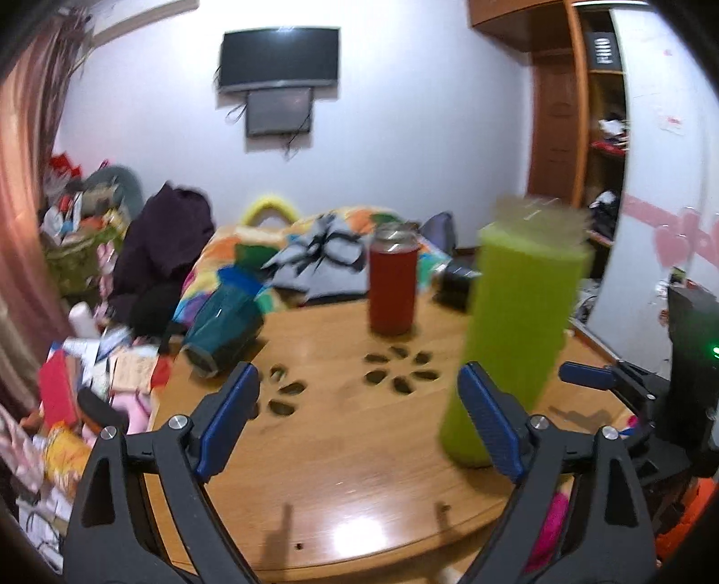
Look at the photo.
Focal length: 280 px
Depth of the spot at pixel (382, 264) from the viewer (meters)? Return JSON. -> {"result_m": 0.297}
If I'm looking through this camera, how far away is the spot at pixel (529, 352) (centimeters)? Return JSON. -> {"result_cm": 12.1}
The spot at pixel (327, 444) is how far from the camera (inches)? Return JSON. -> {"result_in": 7.7}
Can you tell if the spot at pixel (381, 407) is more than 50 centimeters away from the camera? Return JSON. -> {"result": false}
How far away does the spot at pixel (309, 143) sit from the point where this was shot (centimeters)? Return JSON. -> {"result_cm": 156.7}
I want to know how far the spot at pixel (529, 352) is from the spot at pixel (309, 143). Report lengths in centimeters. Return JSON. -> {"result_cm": 179.3}
